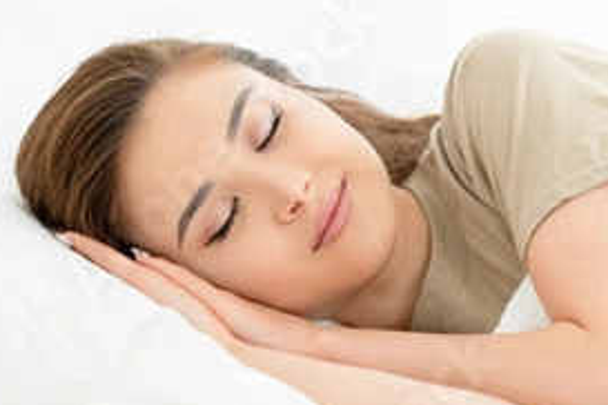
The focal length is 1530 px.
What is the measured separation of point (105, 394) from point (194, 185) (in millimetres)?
311

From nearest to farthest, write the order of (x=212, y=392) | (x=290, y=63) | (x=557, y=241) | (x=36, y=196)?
(x=212, y=392) → (x=557, y=241) → (x=36, y=196) → (x=290, y=63)

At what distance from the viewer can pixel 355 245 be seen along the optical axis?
1271mm

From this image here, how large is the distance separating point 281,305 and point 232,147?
14 cm

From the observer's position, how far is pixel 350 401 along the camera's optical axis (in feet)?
3.45

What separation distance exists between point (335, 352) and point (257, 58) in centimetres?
32

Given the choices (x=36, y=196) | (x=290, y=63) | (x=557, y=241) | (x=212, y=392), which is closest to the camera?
(x=212, y=392)

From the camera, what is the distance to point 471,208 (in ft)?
4.39

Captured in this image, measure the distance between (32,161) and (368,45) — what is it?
71 cm

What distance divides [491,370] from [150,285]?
0.29 metres

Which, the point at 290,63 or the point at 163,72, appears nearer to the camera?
the point at 163,72

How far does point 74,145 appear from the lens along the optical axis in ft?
4.31

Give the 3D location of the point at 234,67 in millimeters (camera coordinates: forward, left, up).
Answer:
(1338, 61, 118)

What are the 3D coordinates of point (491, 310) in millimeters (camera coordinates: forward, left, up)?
(1342, -163, -94)

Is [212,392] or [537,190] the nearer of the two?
[212,392]

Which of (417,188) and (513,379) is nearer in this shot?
(513,379)

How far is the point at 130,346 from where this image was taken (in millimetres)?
1039

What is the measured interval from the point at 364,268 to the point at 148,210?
0.62 ft

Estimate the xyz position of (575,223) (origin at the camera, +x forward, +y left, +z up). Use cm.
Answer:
(116, -20, -2)

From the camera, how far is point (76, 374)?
106 centimetres

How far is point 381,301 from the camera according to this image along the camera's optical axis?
53.3 inches

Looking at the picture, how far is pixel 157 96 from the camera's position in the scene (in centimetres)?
130

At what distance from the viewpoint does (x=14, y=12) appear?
1.55 meters
